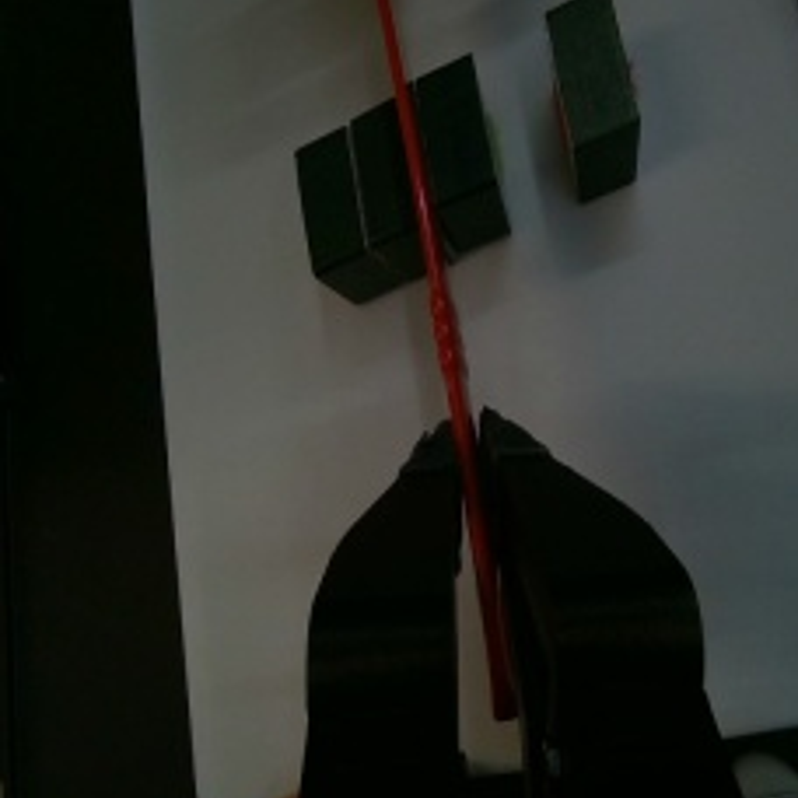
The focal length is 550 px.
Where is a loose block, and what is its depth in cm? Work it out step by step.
Position in the image: (593, 92)
Edges: (556, 101), (632, 85)
Span in the image = √((632 − 556)² + (101 − 85)²) = 78 px
Physical span ≈ 2.2 cm
Depth = focal length × physical span / span in the image = 550 × 2.2 / 78 = 15.5 cm
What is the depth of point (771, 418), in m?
0.176
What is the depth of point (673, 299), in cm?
18.8
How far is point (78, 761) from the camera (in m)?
0.247
